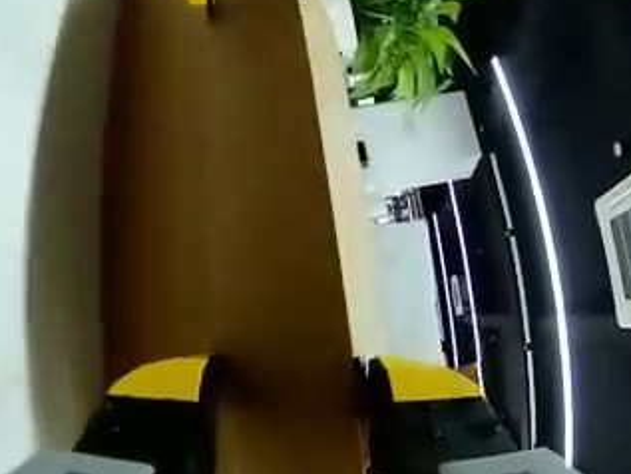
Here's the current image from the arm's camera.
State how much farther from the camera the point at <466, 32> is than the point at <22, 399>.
13.3ft.
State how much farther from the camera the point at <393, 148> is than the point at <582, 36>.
9.8ft.
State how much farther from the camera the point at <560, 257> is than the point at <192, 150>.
10.1ft.
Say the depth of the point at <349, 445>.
0.3ft.
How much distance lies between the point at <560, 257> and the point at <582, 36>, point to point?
6.0ft.
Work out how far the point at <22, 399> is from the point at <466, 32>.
16.4ft.
